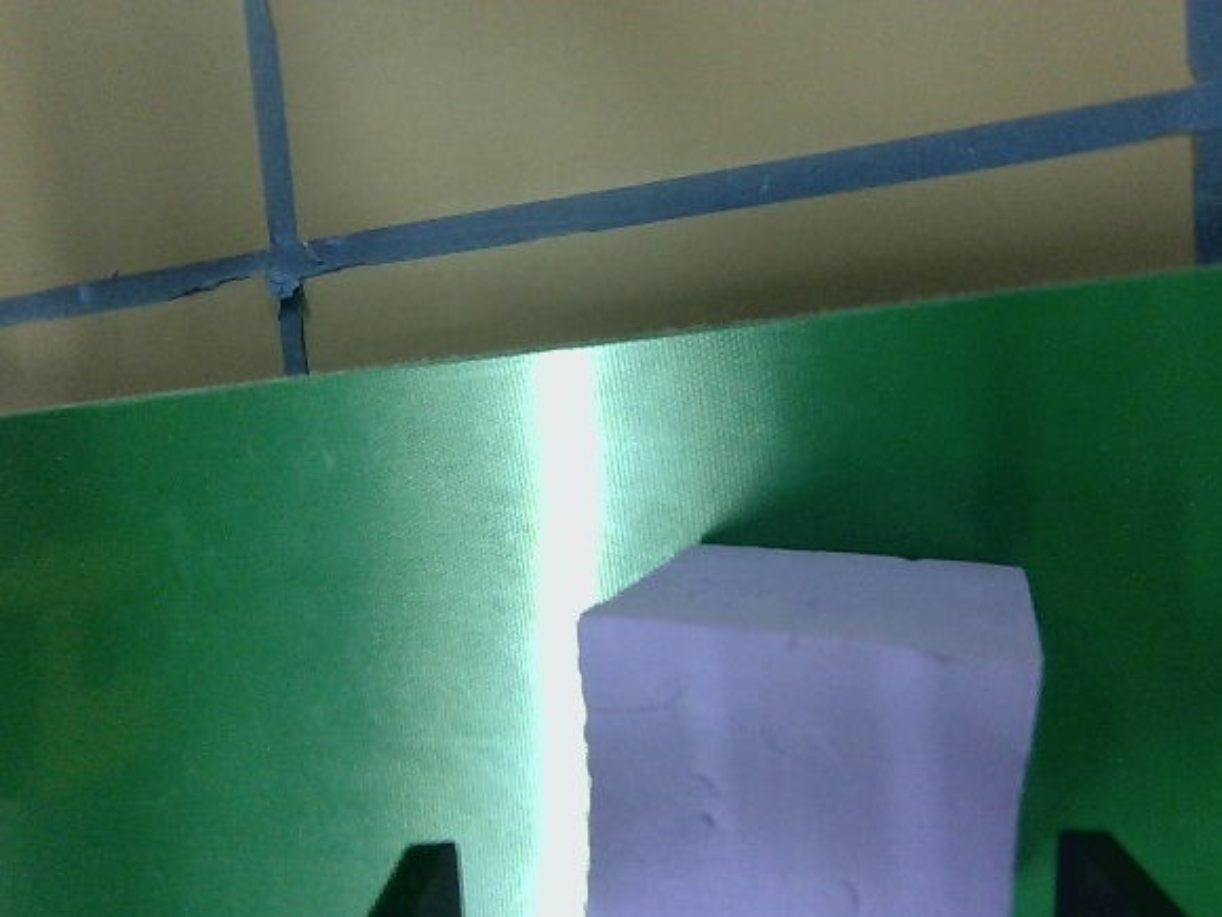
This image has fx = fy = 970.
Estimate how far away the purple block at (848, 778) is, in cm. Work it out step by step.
Real span ≈ 5.7 cm
Edges: (593, 778), (1025, 778)
Span in pixels = 1025 - 593 = 432 px
Depth = focal length × real span / span in pixels = 970 × 5.7 / 432 = 12.8 cm
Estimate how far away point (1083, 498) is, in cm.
16.0
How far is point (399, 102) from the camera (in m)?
0.26
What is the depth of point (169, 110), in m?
0.29
